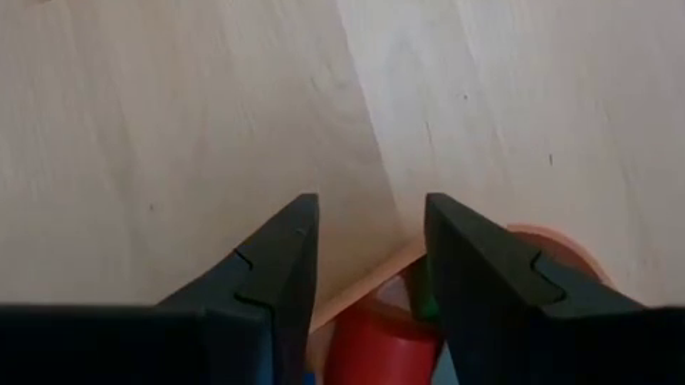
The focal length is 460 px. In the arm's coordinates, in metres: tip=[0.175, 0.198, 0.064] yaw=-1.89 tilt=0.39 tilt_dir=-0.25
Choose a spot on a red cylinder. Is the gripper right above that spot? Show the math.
Red cylinder: at (382, 334)
Going straight down, the gripper lands at: (360, 182)
Offset right in the picture ≈ 0.006 m
Offset up in the picture ≈ -0.050 m
Picture right, in the arm's axes = (cos(yaw), sin(yaw)) = (cos(-1.89), sin(-1.89)) = (-0.314, -0.949)
Picture up, in the arm's axes = (-sin(yaw), cos(yaw)) = (0.949, -0.314)
Move = offset right × picture right + offset up × picture up = 0.006 × (-0.314, -0.949) + (-0.050) × (0.949, -0.314) = (-0.049, 0.010) m
Target = tip + move = (0.175, 0.198) + (-0.049, 0.010) = (0.126, 0.208) m
Distance to move = √((-0.049)² + 0.010²) = 0.050 m
Lined up (within 0.02 m)? 0.050 ≥ 0.02, so no
